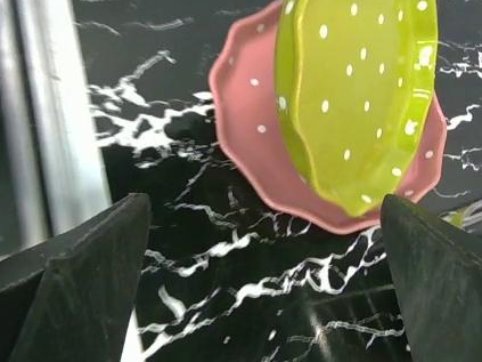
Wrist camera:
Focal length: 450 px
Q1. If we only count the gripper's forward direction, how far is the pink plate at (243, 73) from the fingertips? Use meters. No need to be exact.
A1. Looks like 0.18m.

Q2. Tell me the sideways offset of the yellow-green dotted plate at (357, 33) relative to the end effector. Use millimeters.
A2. From here, 58mm right.

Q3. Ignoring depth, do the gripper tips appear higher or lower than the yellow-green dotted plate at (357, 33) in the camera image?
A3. In the camera image, the gripper tips appear lower than the yellow-green dotted plate at (357, 33).

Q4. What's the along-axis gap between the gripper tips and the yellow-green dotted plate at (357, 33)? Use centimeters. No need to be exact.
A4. Roughly 15cm.

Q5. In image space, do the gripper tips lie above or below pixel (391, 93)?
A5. In the photo, the gripper tips are below pixel (391, 93).

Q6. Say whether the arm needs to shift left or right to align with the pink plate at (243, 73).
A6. Pretty sure it's left.

